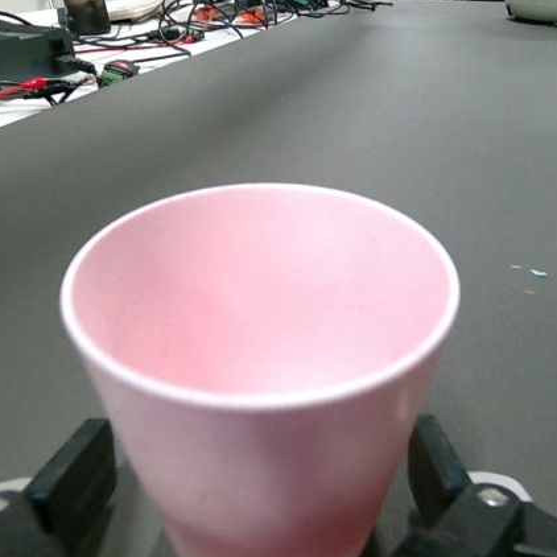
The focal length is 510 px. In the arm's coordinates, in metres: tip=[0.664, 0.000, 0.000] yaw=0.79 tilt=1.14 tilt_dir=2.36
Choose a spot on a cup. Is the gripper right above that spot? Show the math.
Cup: at (265, 371)
Where the gripper would land: (263, 451)
Gap right in the image ≈ 0.001 m
Gap up in the image ≈ 0.009 m
Image right, in the arm's axes = (cos(yaw), sin(yaw)) = (cos(0.79), sin(0.79)) = (0.704, 0.710)
Image up, in the arm's axes = (-sin(yaw), cos(yaw)) = (-0.710, 0.704)
Move = gap right · image right + gap up · image up = 0.001 · (0.704, 0.710) + 0.009 · (-0.710, 0.704) = (-0.006, 0.007) m
Target = tip + move = (0.664, 0.000) + (-0.006, 0.007) = (0.658, 0.007) m
Distance to move = √((-0.006)² + 0.007²) = 0.009 m
Lined up (within 0.02 m)? 0.009 < 0.02, so yes
